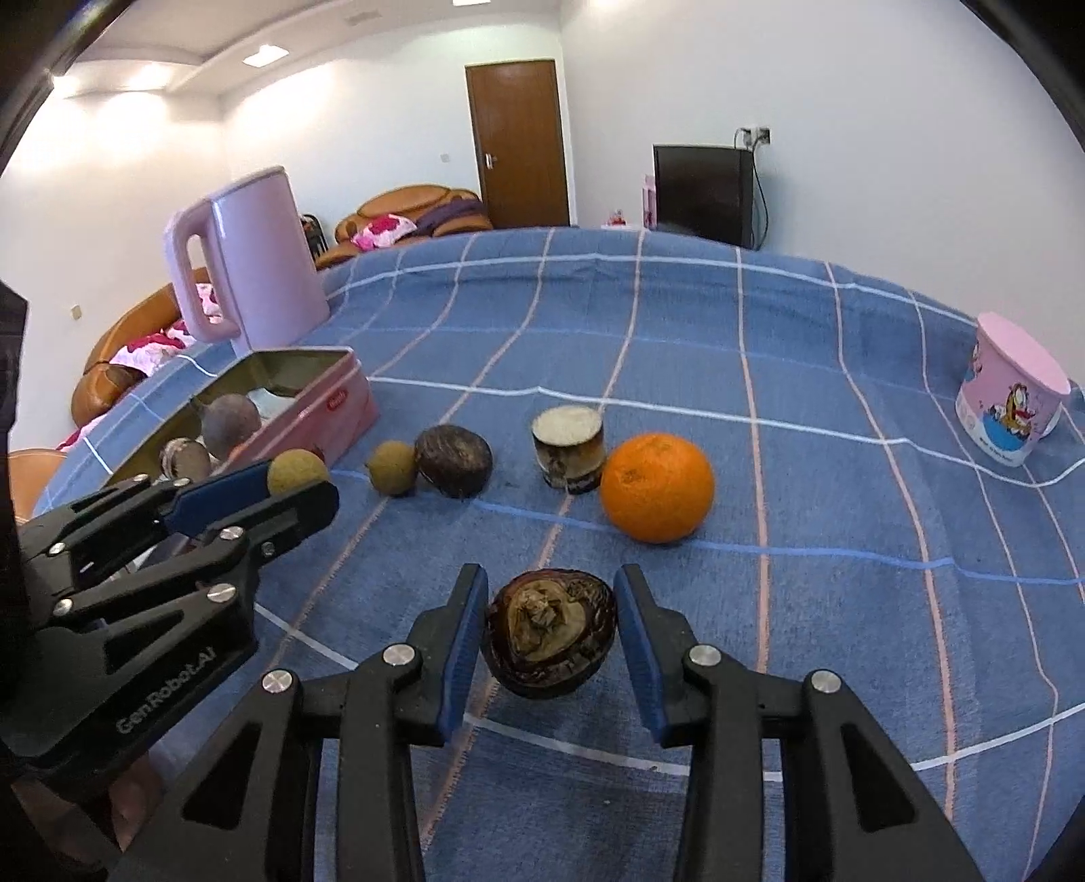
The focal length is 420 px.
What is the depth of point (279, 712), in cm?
5.3
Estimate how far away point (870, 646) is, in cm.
11.0
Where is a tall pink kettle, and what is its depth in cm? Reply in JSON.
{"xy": [269, 292], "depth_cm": 35.5}
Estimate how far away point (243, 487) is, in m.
0.129
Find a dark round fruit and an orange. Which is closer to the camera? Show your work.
Dark round fruit: pixel (548, 635), depth ≈ 10.1 cm
Orange: pixel (657, 488), depth ≈ 14.7 cm
Compare the depths: 10.1 < 14.7
Closer to the camera: dark round fruit
